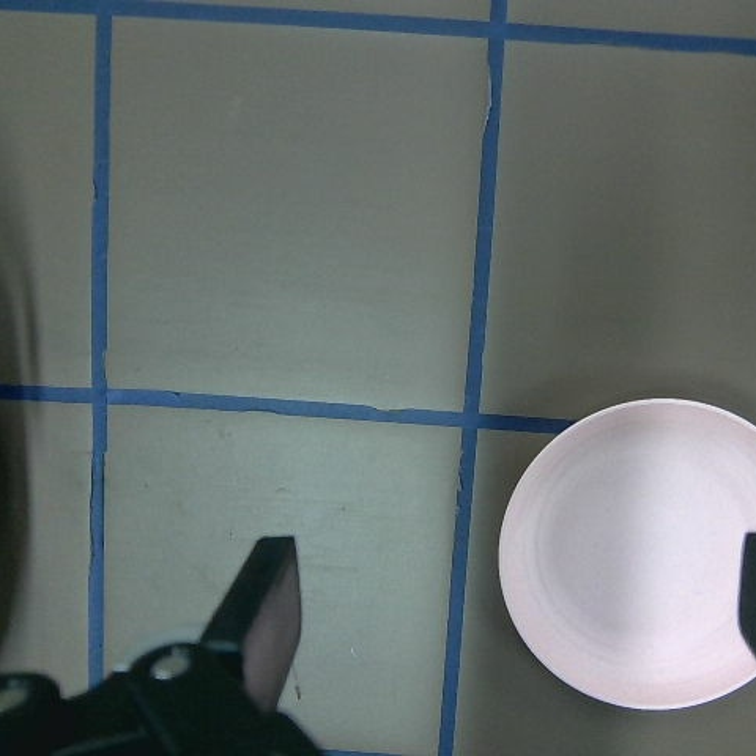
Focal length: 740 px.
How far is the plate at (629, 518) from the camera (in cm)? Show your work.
Physical size ~ 20.0 cm
Opposite edges: (577, 689), (729, 413)
Apparent size = sqrt((729 - 577)**2 + (689 - 413)**2) = 315 px
Distance = focal length * physical size / apparent size = 740 * 20.0 / 315 = 47.0 cm
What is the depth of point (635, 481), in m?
0.473
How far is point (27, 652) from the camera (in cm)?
49.7
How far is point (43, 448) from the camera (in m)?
0.479
